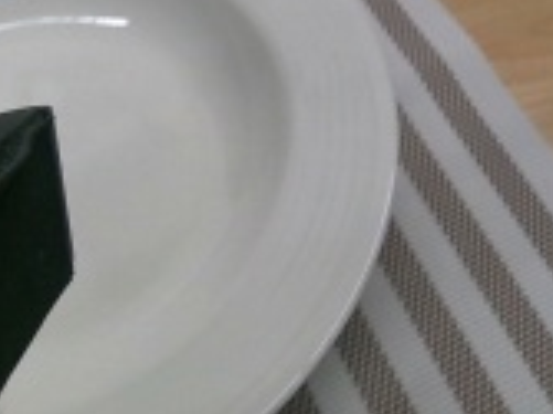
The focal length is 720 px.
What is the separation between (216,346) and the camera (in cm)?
17.5

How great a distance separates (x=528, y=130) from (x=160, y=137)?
120mm

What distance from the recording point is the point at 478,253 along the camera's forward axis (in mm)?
213

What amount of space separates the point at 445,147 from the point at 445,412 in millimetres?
83

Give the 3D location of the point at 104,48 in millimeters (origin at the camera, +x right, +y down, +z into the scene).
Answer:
(-56, -52, 239)

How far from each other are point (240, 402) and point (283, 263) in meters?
0.04

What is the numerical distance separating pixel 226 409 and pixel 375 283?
66mm

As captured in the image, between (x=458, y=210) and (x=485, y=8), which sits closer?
(x=458, y=210)

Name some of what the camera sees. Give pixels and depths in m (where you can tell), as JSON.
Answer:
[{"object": "striped mat", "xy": [508, 362], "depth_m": 0.198}, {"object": "white plate", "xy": [57, 134]}]

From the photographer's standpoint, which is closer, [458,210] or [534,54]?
[458,210]

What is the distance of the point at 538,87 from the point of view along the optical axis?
24.1cm

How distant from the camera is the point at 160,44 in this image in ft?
0.78

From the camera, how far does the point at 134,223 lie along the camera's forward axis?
0.21 m

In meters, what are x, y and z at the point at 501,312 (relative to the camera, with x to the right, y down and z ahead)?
(0.065, 0.030, 0.204)

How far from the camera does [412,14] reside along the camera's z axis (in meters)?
0.26

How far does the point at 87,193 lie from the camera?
8.59 inches

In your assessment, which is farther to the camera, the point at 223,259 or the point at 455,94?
the point at 455,94

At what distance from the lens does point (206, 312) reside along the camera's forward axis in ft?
0.61
